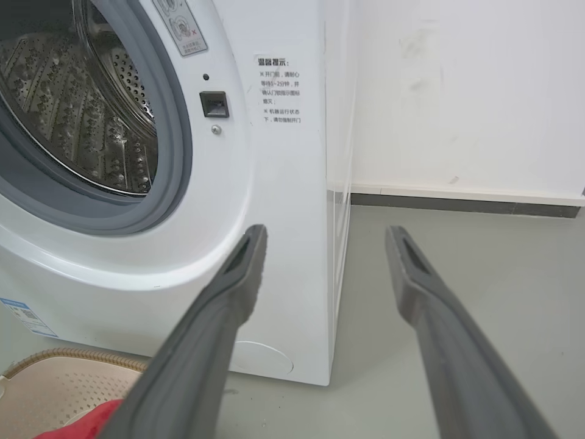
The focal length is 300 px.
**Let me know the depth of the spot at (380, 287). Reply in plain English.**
Roughly 69.6 centimetres.

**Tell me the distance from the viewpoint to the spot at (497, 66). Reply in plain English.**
Somewhere near 65.1 centimetres.

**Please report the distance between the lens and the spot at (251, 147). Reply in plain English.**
That's 26.4 centimetres.

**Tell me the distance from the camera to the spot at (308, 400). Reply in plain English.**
51.4 centimetres or so.

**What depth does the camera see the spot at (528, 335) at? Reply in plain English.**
Somewhere near 54.9 centimetres.

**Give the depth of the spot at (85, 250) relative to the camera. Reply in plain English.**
It's about 44.6 centimetres away.

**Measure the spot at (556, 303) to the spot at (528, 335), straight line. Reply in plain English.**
Straight line: 12.6 centimetres.

